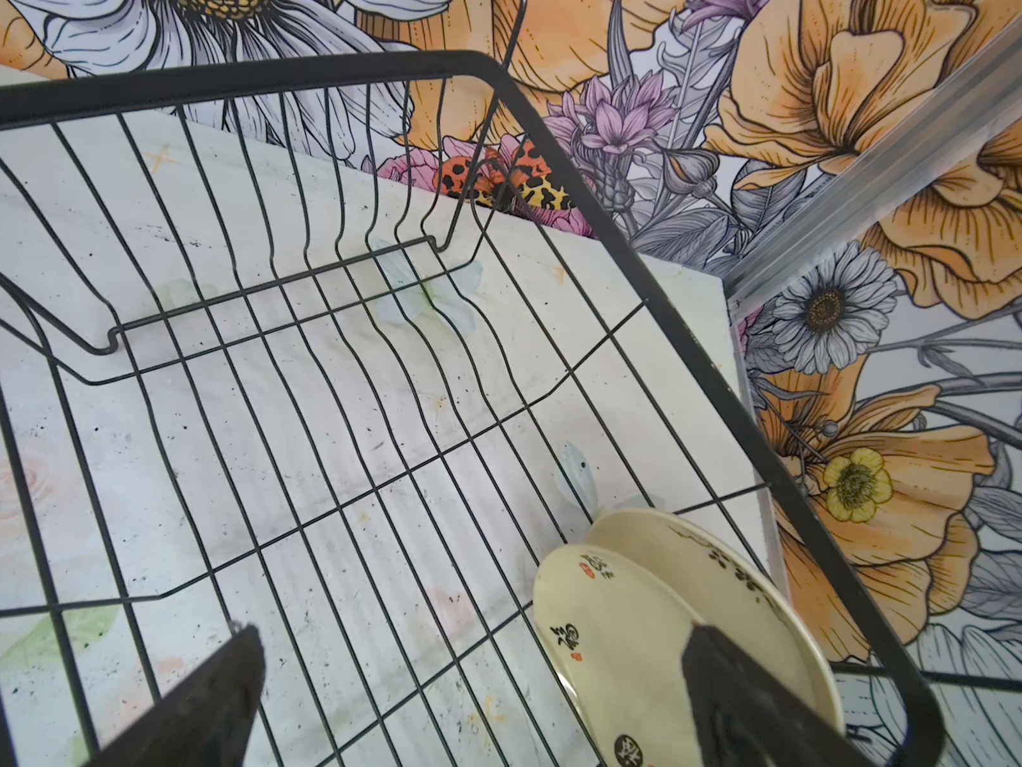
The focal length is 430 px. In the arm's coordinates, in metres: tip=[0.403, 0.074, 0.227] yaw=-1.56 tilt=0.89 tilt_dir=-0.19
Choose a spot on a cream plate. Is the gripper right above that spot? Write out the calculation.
Cream plate: at (694, 563)
Spot straight below the gripper: (395, 618)
Error right in the image ≈ 0.150 m
Error up in the image ≈ 0.026 m
Image right, in the arm's axes = (cos(yaw), sin(yaw)) = (cos(-1.56), sin(-1.56)) = (0.011, -1.000)
Image up, in the arm's axes = (-sin(yaw), cos(yaw)) = (1.000, 0.011)
Move = error right * image right + error up * image up = 0.150 * (0.011, -1.000) + 0.026 * (1.000, 0.011) = (0.028, -0.150) m
Target = tip + move = (0.403, 0.074) + (0.028, -0.150) = (0.431, -0.076) m
Distance to move = sqrt(0.028^2 + (-0.150)^2) = 0.153 m
Lined up (within 0.02 m)? 0.153 >= 0.02, so no
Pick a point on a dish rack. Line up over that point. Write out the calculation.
Dish rack: at (383, 259)
Spot straight below the gripper: (395, 618)
Error right in the image ≈ -0.030 m
Error up in the image ≈ 0.276 m
Image right, in the arm's axes = (cos(yaw), sin(yaw)) = (cos(-1.56), sin(-1.56)) = (0.011, -1.000)
Image up, in the arm's axes = (-sin(yaw), cos(yaw)) = (1.000, 0.011)
Move = error right * image right + error up * image up = -0.030 * (0.011, -1.000) + 0.276 * (1.000, 0.011) = (0.276, 0.033) m
Target = tip + move = (0.403, 0.074) + (0.276, 0.033) = (0.679, 0.107) m
Distance to move = sqrt(0.276^2 + 0.033^2) = 0.278 m
Lined up before moving (within 0.02 m)? 0.278 >= 0.02, so no
